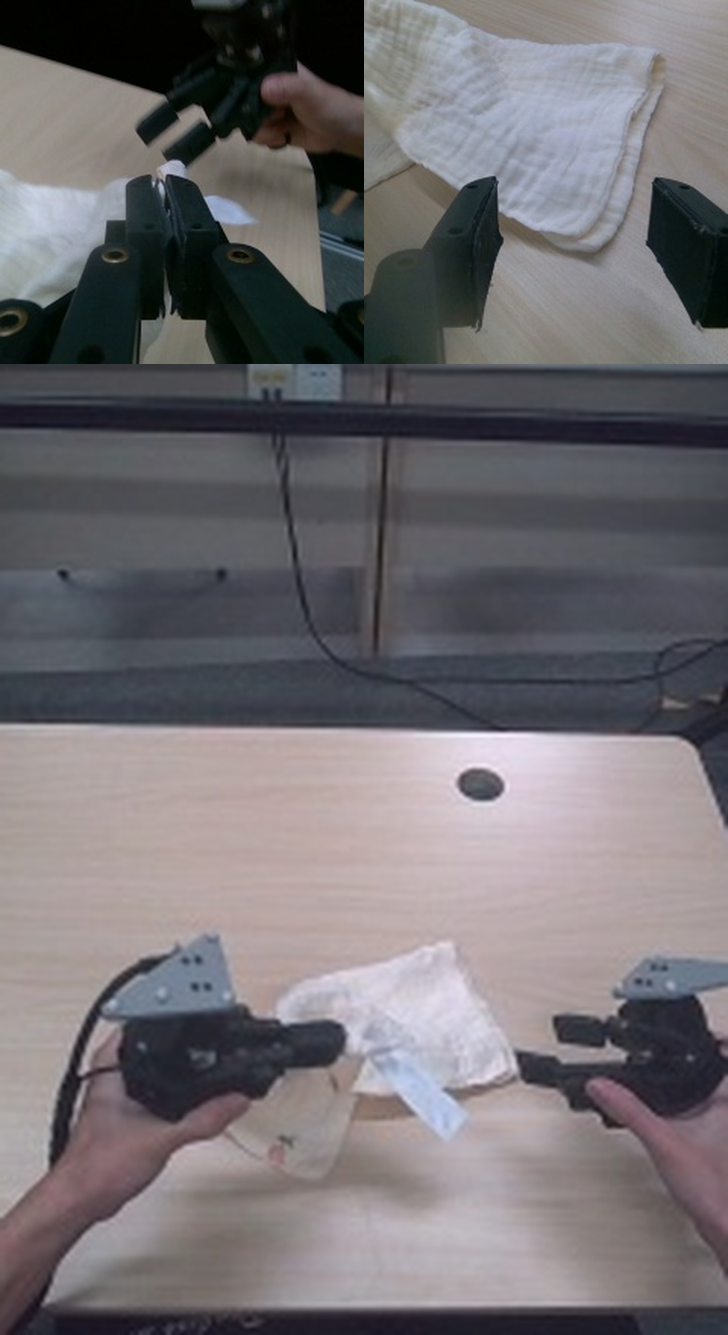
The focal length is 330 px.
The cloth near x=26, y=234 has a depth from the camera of 24.8 centimetres.
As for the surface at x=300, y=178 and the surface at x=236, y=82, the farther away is the surface at x=300, y=178.
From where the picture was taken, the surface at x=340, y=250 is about 138.7 centimetres away.
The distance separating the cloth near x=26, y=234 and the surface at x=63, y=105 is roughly 23.3 centimetres.
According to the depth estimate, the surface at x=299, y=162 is 45.2 centimetres from the camera.
